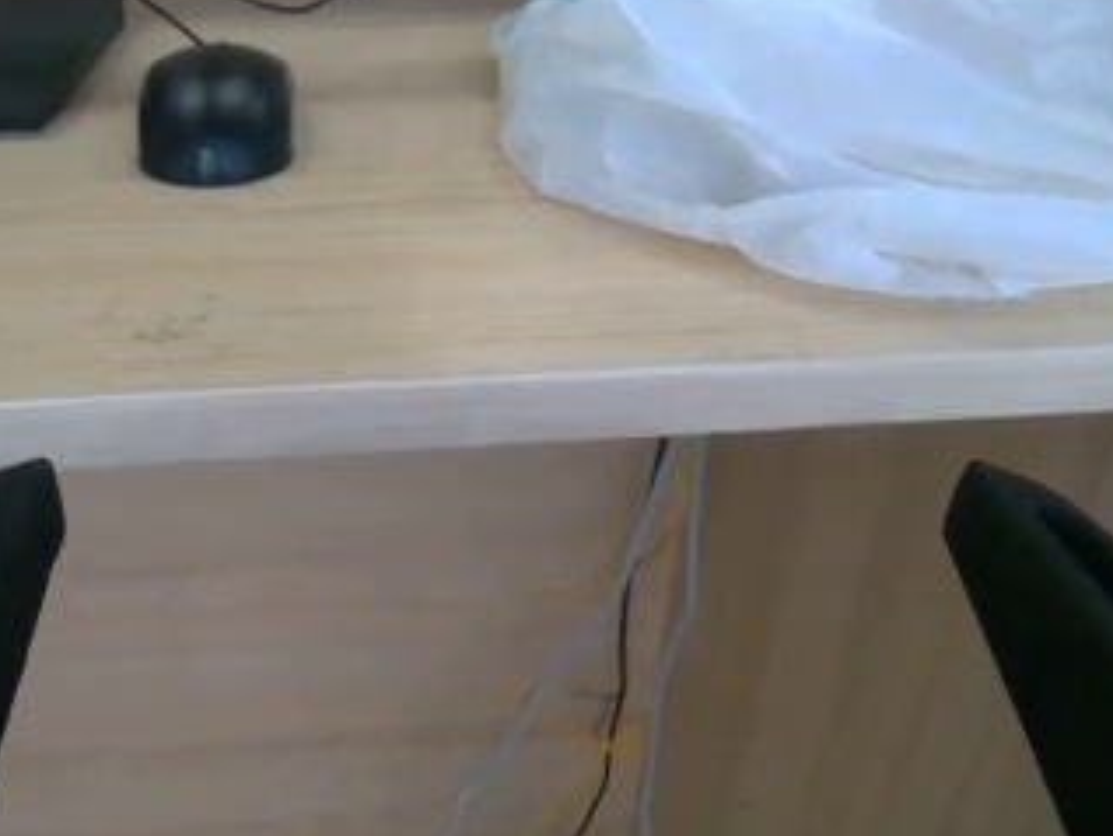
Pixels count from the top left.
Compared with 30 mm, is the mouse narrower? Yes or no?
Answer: No
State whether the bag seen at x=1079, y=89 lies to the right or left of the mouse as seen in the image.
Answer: Right
